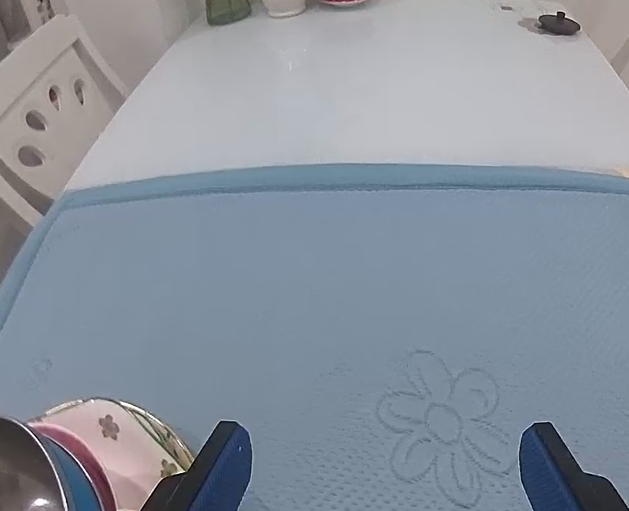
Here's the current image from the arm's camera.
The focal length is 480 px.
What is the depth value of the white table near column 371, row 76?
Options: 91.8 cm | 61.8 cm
61.8 cm
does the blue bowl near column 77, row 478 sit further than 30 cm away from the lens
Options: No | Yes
No
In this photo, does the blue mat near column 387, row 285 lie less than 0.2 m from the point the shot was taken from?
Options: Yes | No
No
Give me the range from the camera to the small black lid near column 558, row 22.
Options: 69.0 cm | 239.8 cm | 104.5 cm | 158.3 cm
69.0 cm
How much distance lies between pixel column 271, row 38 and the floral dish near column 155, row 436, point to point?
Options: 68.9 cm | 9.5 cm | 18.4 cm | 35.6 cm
68.9 cm
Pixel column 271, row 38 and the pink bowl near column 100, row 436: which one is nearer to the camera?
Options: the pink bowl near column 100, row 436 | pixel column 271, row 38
the pink bowl near column 100, row 436
